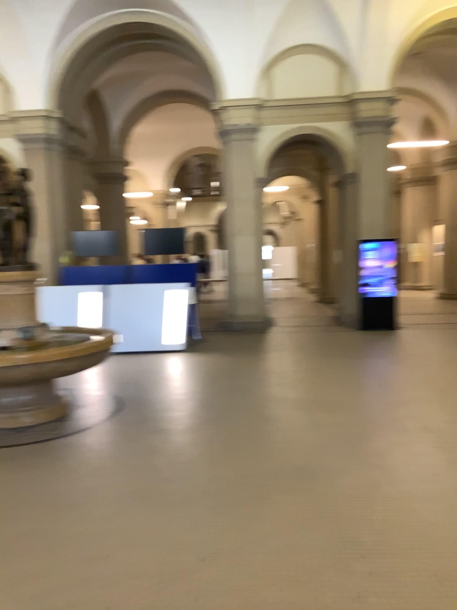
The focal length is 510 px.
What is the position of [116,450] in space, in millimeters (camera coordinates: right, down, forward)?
(-910, 1247, 4184)

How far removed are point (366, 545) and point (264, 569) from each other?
589 millimetres

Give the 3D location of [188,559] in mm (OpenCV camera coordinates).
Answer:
(-207, 1369, 2670)

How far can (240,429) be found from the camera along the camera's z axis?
4.61 metres

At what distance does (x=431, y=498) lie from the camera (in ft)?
10.7

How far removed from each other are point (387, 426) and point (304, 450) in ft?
3.11

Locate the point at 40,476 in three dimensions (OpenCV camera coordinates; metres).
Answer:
(-1.37, 1.31, 3.74)

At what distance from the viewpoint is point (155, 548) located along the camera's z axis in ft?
9.13

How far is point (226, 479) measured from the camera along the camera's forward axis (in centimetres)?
359

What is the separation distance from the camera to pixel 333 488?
11.2 ft

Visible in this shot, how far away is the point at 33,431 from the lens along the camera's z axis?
181 inches

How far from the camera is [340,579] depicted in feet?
8.11

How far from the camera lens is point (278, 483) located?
11.5ft

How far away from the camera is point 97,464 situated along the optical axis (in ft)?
12.8
